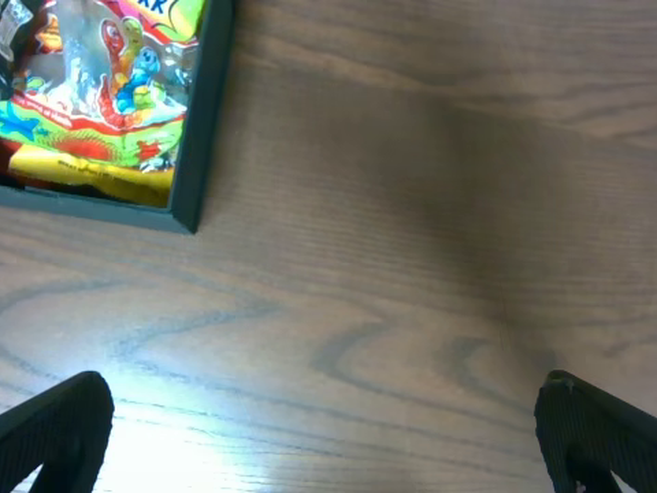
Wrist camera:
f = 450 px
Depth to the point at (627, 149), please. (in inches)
14.8

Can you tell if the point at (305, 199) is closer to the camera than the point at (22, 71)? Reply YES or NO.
NO

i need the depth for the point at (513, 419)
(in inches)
13.2

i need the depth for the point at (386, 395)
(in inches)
12.8

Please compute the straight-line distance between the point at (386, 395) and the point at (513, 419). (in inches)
3.9

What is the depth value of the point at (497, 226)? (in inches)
13.8

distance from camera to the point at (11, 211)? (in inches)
11.9

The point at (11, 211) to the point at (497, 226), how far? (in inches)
14.1

